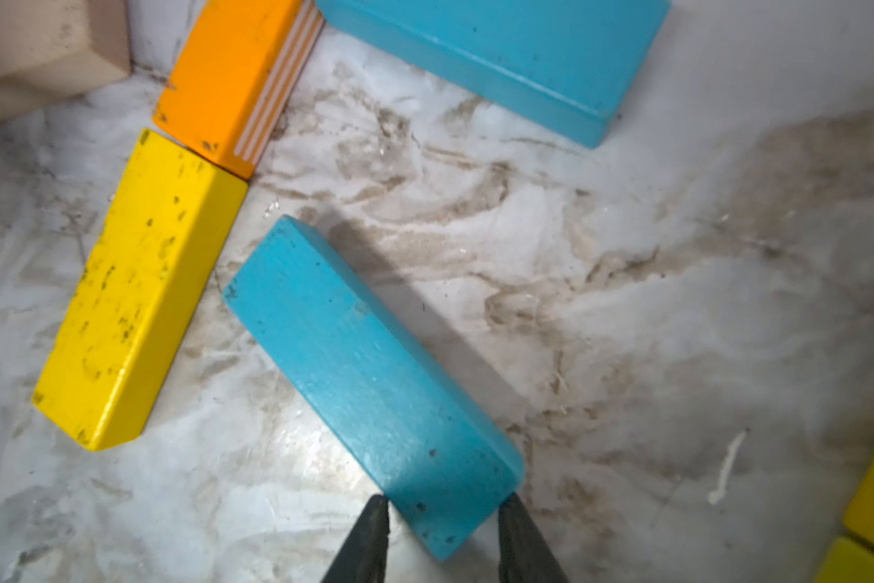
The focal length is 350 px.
What's your best estimate of how long the short yellow plank at pixel (177, 202) is (centimetres)? 8.9 cm
Give me the depth of the short yellow plank at pixel (177, 202). Report lengths in centimetres. 10.2 cm
Find the depth of the blue plank at pixel (446, 466). Report lengths in centimetres. 8.6 cm
Camera-to-orange block range (centimetres)? 10.0 cm
